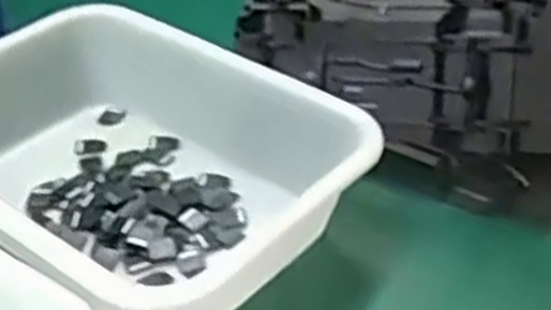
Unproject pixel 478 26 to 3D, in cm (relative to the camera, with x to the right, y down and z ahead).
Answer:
(11.1, -7.0, 49.7)

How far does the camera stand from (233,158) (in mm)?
554

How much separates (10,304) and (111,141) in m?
0.191

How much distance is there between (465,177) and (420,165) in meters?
0.028

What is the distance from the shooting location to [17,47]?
0.542 meters

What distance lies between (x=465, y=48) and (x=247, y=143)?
5.68 inches

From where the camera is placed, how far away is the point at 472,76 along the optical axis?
1.577 feet

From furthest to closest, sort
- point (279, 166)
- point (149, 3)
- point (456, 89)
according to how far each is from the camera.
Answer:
point (149, 3), point (279, 166), point (456, 89)

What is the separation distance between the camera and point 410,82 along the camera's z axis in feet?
1.670

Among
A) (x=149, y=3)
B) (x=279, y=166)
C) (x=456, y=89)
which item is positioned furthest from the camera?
(x=149, y=3)

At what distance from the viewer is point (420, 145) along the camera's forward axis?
0.528m

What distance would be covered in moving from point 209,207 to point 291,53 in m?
0.103

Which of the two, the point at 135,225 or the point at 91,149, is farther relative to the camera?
the point at 91,149

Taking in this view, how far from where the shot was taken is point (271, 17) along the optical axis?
1.842 ft

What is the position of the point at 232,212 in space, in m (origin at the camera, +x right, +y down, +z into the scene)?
(-0.024, 0.033, 0.511)

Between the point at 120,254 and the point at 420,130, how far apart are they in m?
0.185

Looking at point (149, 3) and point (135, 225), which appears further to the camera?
point (149, 3)

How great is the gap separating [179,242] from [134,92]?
0.134 metres

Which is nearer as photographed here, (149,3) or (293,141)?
(293,141)

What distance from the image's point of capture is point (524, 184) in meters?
0.513

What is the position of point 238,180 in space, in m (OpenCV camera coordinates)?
(-0.022, 0.015, 0.541)

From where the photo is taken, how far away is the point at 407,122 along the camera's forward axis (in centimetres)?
51.8

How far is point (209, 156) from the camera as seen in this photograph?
22.10 inches
